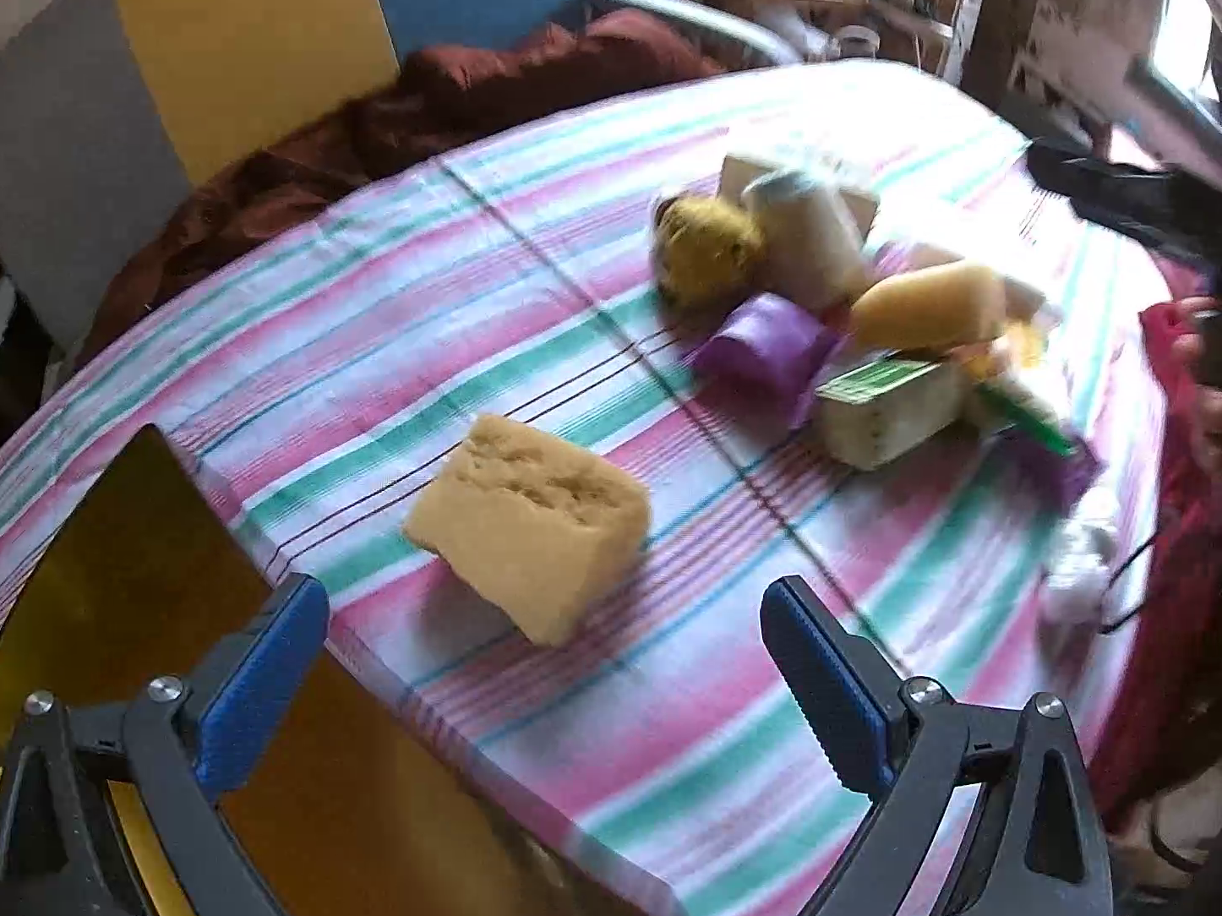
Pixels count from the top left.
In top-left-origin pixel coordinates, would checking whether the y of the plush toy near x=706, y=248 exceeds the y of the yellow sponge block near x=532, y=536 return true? no
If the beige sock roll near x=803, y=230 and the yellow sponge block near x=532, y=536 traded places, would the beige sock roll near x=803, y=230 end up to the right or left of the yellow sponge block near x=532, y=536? left
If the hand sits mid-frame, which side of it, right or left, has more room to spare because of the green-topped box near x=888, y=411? left
